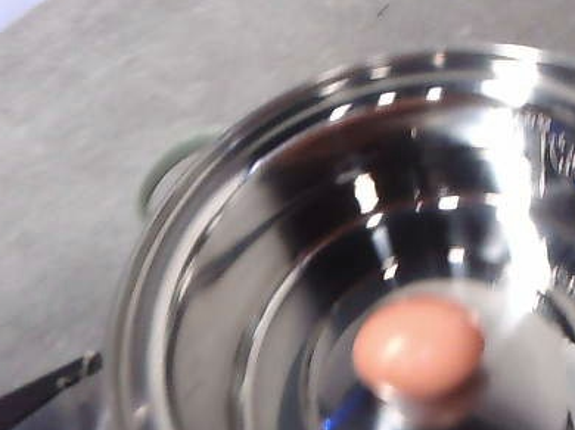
breadth of the brown egg at 420,343: 0.052 meters
the brown egg at 420,343 distance from viewpoint: 0.270 meters
